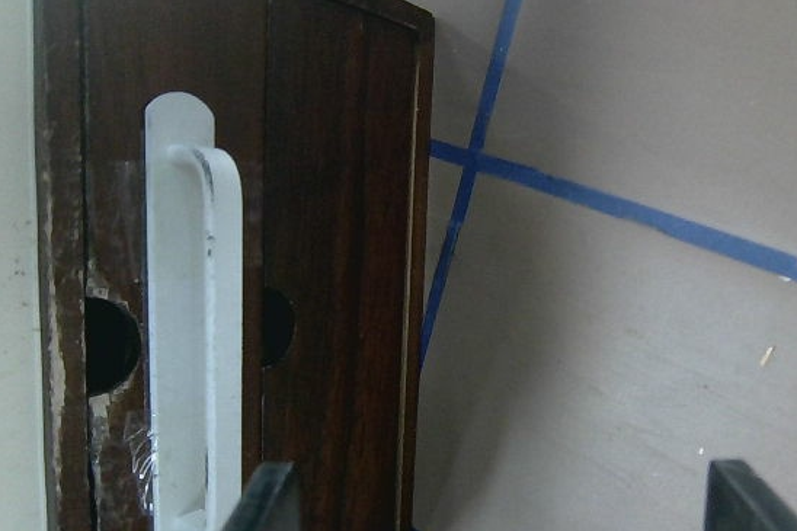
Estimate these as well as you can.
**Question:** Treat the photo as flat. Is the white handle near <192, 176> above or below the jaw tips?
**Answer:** above

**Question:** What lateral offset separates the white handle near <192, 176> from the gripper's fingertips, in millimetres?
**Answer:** left by 118mm

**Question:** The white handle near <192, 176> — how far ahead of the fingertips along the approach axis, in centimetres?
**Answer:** 12.6cm

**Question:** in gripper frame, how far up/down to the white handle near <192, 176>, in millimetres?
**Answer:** up by 66mm

